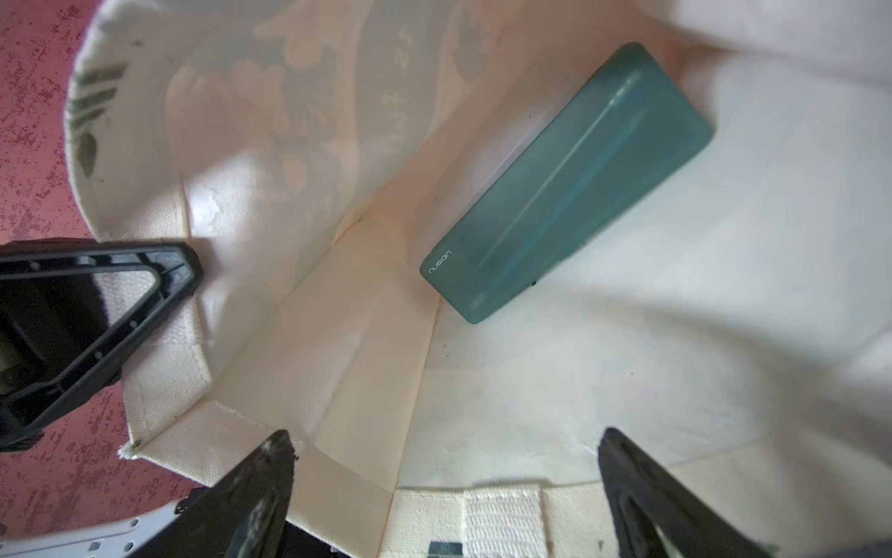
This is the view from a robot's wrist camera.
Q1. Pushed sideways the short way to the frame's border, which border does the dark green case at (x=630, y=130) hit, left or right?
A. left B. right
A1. B.

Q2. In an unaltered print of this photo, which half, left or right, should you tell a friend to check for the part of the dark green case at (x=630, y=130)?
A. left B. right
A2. B.

